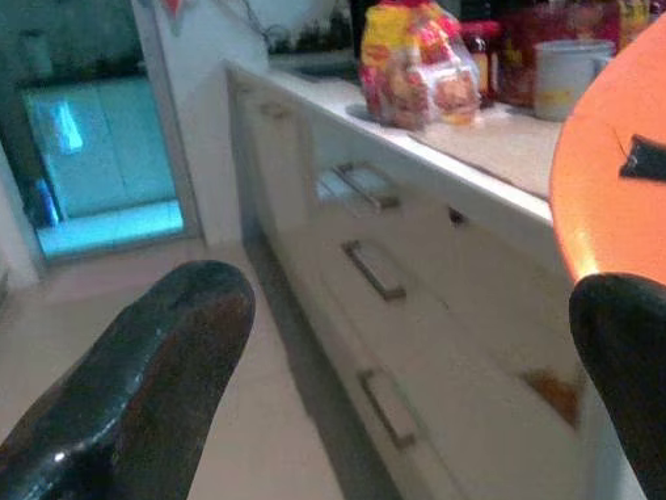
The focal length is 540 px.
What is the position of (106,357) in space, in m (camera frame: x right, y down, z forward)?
(-0.028, 0.014, 0.070)

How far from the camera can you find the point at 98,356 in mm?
70

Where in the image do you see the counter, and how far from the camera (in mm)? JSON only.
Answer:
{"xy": [510, 155], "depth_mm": 498}

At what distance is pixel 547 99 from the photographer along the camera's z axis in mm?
607

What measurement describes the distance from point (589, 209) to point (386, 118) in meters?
0.509

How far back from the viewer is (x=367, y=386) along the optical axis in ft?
3.568

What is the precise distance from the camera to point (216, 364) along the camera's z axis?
8.8 centimetres

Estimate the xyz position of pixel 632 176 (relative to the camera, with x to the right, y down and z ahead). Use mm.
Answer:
(112, -27, 190)

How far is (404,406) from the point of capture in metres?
0.870

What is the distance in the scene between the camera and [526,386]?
47.0 cm

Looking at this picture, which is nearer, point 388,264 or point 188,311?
point 188,311

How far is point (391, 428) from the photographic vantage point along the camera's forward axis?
990 millimetres

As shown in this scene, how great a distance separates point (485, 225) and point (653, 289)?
1.243 feet

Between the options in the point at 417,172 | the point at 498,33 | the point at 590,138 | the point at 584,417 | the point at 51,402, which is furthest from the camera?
the point at 498,33

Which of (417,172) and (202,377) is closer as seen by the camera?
(202,377)

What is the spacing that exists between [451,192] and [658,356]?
0.436 m

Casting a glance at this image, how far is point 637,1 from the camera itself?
2.220 ft

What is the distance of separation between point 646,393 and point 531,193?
350 mm
